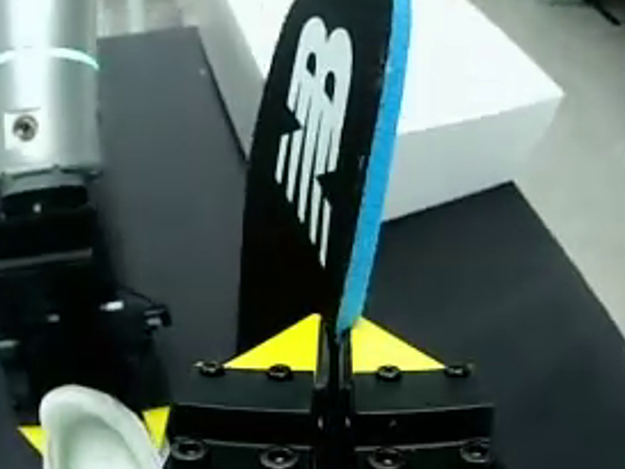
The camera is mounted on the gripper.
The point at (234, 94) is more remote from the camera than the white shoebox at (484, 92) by 0.08 m.
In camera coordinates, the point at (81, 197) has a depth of 0.30 m.
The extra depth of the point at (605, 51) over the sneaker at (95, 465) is 2.19 m.
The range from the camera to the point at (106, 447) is 0.29 m.
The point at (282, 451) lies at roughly 0.08 m from the camera.
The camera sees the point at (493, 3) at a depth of 2.56 m.
